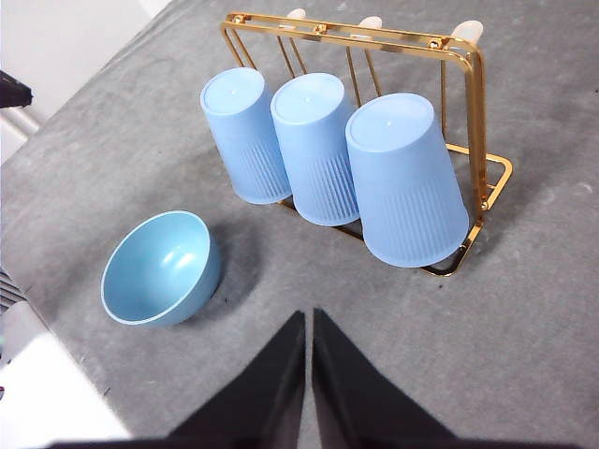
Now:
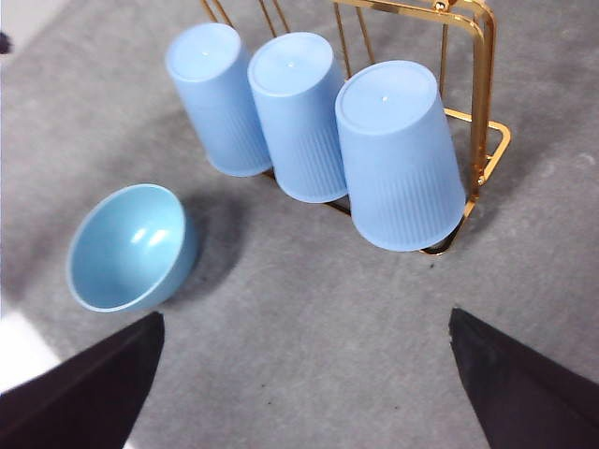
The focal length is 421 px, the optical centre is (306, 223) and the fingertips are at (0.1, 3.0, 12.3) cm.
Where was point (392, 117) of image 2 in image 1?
[395, 137]
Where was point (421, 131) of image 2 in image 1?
[420, 149]
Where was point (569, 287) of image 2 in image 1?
[573, 305]
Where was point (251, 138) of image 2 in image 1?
[272, 169]
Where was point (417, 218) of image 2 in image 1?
[422, 233]
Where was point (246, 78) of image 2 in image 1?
[269, 113]
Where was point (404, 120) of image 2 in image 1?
[405, 139]
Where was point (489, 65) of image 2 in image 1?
[479, 94]
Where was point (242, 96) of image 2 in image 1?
[266, 130]
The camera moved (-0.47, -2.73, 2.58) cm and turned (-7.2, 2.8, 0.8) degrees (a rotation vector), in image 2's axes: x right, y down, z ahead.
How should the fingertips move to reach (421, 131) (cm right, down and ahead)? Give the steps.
Match in image 1: (420, 149)
Lens distortion: small
With the camera's turn undone = (420, 149) rotated by (7.2, -2.8, -0.8) degrees = (400, 93)
Parallax in y = 93 - 131 = -38 px
Pixels from centre = 93 - 223 = -130 px
Depth = (focal length · move down - pixels from centre · move ahead) / parallax = (421 · (-2.73) - (-130) · 2.58) / (-38) = (-1149.33 - (-335.4)) / (-38) = -813.93 / (-38) = 21.4 cm
Right of the camera = (x - centre x) · depth / focal length = (421 - 306) · 21.4 / 421 = 5.8 cm
Down from the camera = (y - centre y) · depth / focal length = (131 - 223) · 21.4 / 421 = -4.7 cm
From the fingertips = (right, down, depth) - fingertips = (5.8, -4.7, 21.4) - (0.1, 3.0, 12.3) = (5.7, -7.7, 9.1) cm
Between the fingers? no
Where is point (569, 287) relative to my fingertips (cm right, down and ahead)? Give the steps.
Match in image 1: (573, 305)
Lens distortion: small
With the camera's turn undone = (573, 305) rotated by (7.2, -2.8, -0.8) degrees = (542, 246)
Parallax in y = 246 - 287 = -41 px
Pixels from centre = 246 - 223 = 23 px
Depth = (focal length · move down - pixels from centre · move ahead) / parallax = (421 · (-2.73) - 23 · 2.58) / (-41) = (-1149.33 - 59.34) / (-41) = -1208.67 / (-41) = 29.5 cm
Right of the camera = (x - centre x) · depth / focal length = (569 - 306) · 29.5 / 421 = 18.4 cm
Down from the camera = (y - centre y) · depth / focal length = (287 - 223) · 29.5 / 421 = 4.5 cm
From the fingertips = (right, down, depth) - fingertips = (18.4, 4.5, 29.5) - (0.1, 3.0, 12.3) = (18.3, 1.5, 17.2) cm
Between the fingers? no
